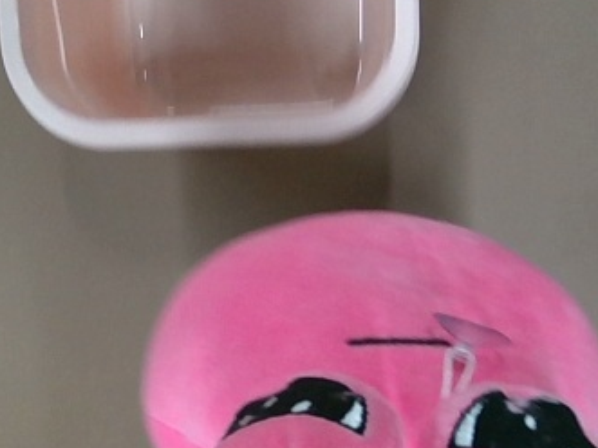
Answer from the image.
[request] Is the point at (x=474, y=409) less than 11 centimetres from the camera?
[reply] no
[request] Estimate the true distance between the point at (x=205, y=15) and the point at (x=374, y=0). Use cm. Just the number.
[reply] 12.7
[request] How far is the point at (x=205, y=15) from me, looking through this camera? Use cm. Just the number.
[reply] 53.6
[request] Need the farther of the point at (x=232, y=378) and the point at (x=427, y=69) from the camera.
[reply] point at (x=427, y=69)
